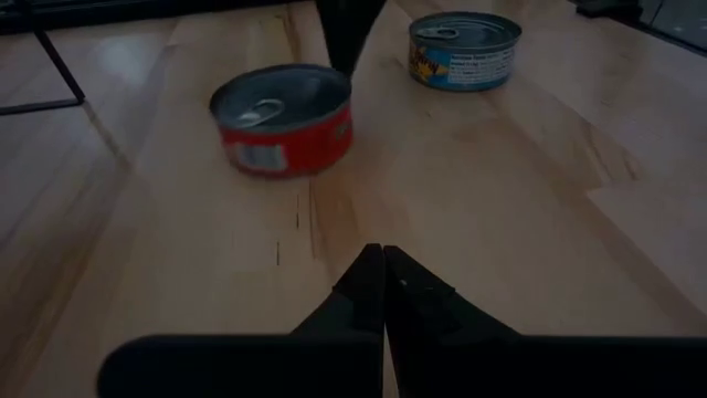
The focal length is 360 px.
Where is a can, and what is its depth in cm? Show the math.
Pixel: (281, 108)
Opposite edges: (217, 122), (351, 118)
Span in the image = √((351 - 217)² + (122 - 118)²) = 134 px
Actual span ≈ 7.4 cm
Depth = focal length · actual span / span in the image = 360 · 7.4 / 134 = 19.9 cm
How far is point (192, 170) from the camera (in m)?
0.22
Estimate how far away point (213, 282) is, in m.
0.16
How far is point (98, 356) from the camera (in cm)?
13.6
